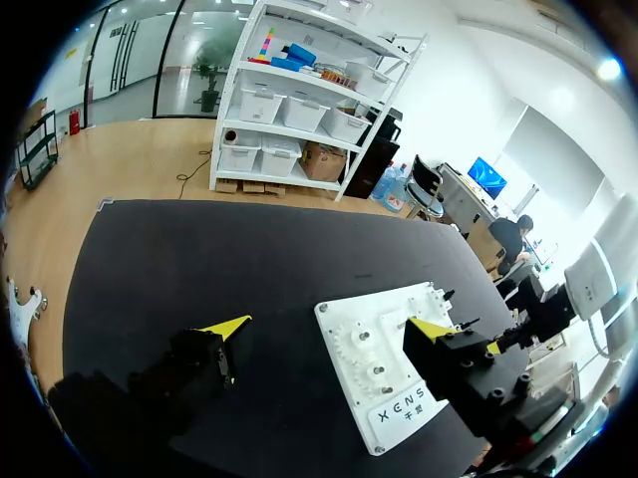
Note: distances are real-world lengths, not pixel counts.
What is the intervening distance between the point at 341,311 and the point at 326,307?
0.082 feet

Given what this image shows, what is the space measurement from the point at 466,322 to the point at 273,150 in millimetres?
1410

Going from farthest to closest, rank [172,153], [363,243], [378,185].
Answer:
1. [378,185]
2. [172,153]
3. [363,243]

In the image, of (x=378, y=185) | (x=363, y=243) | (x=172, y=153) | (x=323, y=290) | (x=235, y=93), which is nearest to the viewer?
(x=323, y=290)

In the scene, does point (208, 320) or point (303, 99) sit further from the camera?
point (303, 99)

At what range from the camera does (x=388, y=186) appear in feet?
6.471

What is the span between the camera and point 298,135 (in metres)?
1.266

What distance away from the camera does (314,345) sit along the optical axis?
0.260 m

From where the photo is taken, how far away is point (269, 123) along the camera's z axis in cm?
115.1

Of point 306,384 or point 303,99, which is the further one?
point 303,99

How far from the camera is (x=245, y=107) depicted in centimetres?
100.3

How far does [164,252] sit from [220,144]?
120.5 cm

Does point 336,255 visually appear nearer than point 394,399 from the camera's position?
No

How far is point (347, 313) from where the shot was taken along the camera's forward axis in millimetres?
310

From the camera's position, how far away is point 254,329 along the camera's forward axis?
0.788 feet

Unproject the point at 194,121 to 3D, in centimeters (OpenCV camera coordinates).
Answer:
(-160.7, -146.2, 182.9)

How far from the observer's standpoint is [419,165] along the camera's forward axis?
4.159ft

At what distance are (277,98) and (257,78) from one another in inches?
17.49

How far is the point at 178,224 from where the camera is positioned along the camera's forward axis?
0.924 feet

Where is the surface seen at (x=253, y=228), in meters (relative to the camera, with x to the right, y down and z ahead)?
(-0.131, -0.026, 0.351)

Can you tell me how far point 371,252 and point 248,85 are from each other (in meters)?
1.422

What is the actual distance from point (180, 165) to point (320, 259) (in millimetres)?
1647

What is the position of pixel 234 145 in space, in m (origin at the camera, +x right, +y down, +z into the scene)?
(-0.605, -0.630, 1.153)
